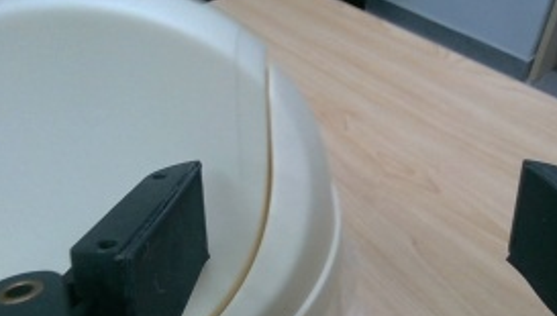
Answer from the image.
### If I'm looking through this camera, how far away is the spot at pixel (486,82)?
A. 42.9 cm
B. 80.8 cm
A.

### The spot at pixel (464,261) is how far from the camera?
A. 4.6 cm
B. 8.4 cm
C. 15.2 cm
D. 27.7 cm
D.

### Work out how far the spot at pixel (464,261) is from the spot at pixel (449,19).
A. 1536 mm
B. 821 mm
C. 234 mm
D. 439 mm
A.

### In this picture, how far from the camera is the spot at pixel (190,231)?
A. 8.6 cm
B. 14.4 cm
A.

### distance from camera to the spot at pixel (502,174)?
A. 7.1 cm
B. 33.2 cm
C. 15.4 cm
B.

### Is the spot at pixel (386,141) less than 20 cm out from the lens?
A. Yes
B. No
B.

